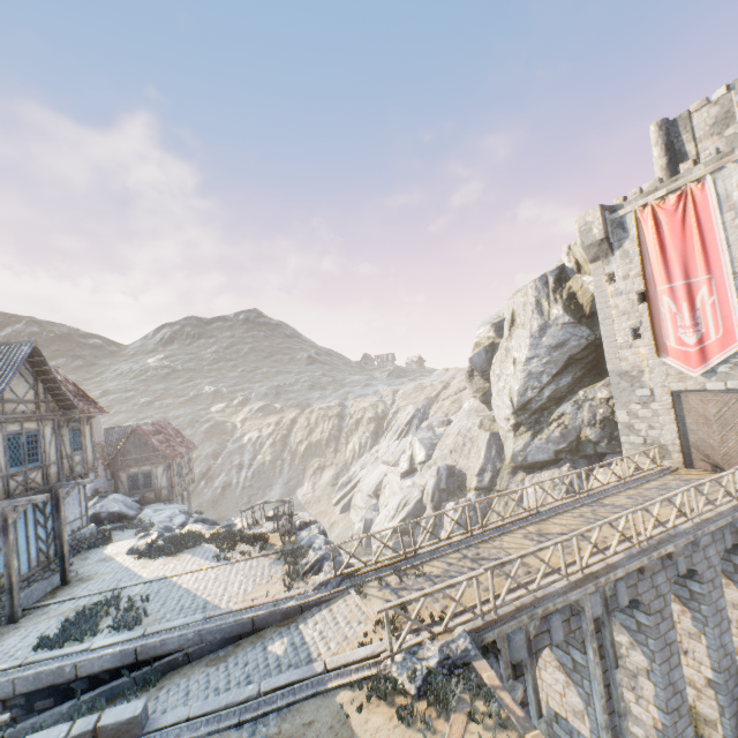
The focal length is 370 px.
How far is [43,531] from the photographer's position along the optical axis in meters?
14.9

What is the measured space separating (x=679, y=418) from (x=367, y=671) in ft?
64.3

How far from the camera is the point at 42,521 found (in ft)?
49.0

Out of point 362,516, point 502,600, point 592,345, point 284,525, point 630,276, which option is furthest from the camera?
point 362,516

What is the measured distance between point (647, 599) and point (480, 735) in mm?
8877

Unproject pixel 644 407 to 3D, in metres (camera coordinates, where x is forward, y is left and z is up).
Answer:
(20.17, -15.03, -2.11)

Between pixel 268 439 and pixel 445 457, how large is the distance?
123 ft

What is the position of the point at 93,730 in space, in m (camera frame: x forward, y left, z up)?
(7.10, 5.29, -6.95)

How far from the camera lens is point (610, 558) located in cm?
1121

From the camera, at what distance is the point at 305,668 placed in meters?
8.44

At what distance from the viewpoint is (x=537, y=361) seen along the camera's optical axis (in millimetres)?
26344

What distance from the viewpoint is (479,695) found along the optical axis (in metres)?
7.26

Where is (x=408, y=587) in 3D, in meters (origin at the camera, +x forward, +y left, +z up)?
(11.27, -1.21, -6.67)

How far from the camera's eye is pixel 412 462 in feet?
131

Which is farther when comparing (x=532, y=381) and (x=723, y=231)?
(x=532, y=381)

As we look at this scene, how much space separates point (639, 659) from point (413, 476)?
89.7 ft

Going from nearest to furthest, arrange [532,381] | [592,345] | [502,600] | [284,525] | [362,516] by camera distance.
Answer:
[502,600] < [284,525] < [592,345] < [532,381] < [362,516]

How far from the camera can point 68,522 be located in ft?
60.9

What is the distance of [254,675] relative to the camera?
9352 mm

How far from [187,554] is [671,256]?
27.0m

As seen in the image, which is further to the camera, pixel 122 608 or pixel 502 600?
pixel 122 608

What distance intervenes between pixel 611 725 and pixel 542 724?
299 centimetres

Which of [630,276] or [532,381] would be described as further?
[532,381]
